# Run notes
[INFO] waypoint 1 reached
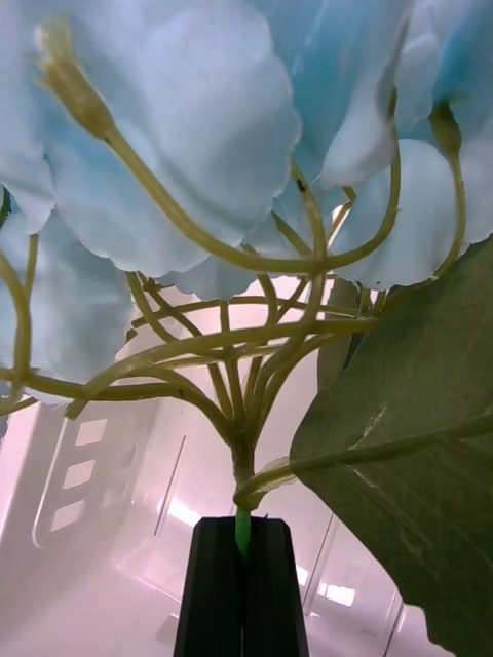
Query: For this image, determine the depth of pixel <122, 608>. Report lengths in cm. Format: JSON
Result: {"result_cm": 24.3}
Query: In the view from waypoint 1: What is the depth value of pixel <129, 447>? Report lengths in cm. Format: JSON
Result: {"result_cm": 27.0}
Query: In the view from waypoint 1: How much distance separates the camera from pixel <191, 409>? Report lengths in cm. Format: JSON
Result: {"result_cm": 27.4}
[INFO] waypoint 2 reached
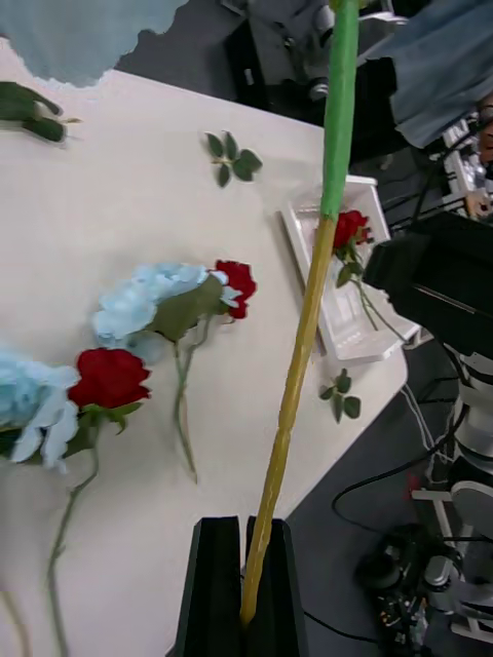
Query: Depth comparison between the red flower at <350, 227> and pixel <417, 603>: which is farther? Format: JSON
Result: {"result": "pixel <417, 603>"}
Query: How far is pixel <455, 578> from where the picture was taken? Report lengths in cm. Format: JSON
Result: {"result_cm": 208.1}
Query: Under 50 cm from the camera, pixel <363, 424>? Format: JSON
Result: {"result": false}
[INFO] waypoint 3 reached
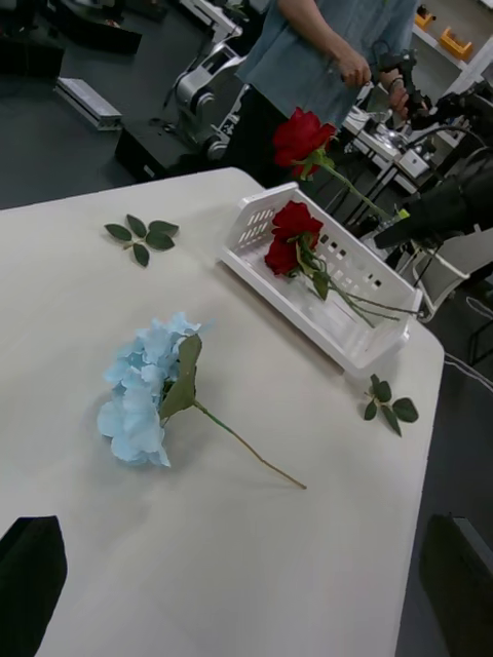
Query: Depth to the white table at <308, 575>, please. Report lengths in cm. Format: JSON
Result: {"result_cm": 44.0}
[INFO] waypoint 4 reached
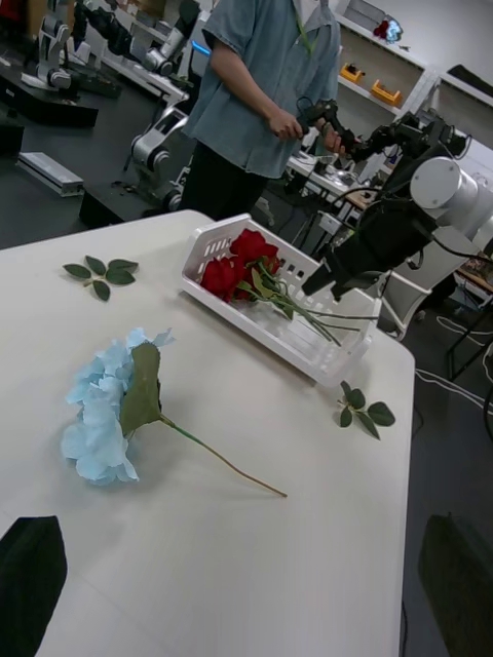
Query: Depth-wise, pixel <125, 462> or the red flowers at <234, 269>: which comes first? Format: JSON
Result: {"result": "pixel <125, 462>"}
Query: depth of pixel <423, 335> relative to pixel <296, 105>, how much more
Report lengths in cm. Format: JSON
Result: {"result_cm": 189.5}
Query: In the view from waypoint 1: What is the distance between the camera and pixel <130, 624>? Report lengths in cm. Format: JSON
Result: {"result_cm": 23.6}
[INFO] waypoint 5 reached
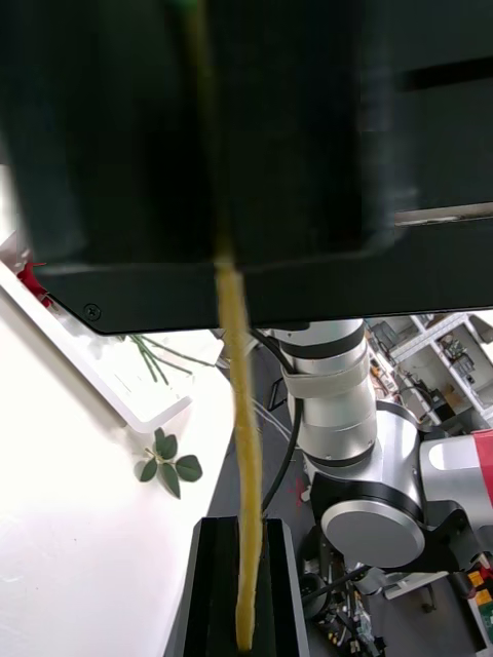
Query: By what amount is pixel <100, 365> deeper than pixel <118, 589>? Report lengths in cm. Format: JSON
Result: {"result_cm": 19.5}
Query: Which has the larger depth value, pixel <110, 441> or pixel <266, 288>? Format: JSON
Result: {"result": "pixel <110, 441>"}
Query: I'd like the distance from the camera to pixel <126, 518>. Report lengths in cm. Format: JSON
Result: {"result_cm": 52.5}
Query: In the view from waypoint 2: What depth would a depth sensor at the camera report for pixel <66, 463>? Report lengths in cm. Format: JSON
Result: {"result_cm": 41.8}
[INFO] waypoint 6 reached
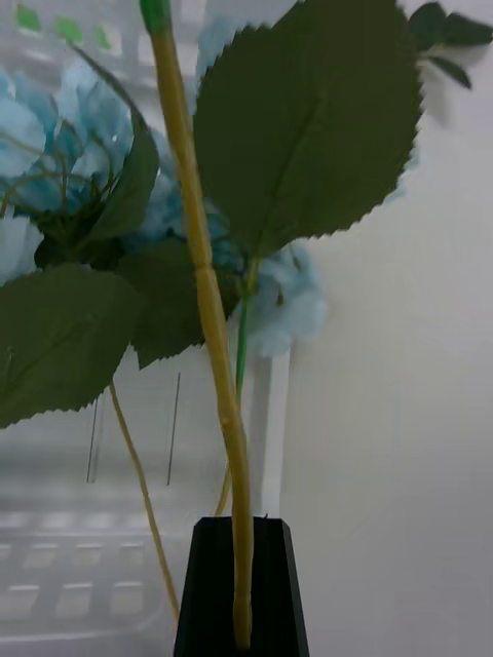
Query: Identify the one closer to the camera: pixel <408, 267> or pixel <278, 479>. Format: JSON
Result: {"result": "pixel <278, 479>"}
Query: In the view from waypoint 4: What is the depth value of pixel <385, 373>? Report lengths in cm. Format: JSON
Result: {"result_cm": 89.1}
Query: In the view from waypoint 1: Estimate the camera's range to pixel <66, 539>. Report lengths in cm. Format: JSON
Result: {"result_cm": 23.1}
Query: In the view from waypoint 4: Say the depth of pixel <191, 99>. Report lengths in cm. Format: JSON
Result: {"result_cm": 211.0}
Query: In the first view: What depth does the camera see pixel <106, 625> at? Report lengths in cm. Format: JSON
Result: {"result_cm": 23.0}
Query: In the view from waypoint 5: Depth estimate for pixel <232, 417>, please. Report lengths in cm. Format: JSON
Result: {"result_cm": 94.7}
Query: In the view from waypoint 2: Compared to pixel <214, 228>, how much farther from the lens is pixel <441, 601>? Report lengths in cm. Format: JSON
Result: {"result_cm": 137.8}
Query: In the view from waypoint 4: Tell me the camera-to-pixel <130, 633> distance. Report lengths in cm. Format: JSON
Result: {"result_cm": 32.5}
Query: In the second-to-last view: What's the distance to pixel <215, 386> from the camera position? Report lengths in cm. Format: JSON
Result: {"result_cm": 96.8}
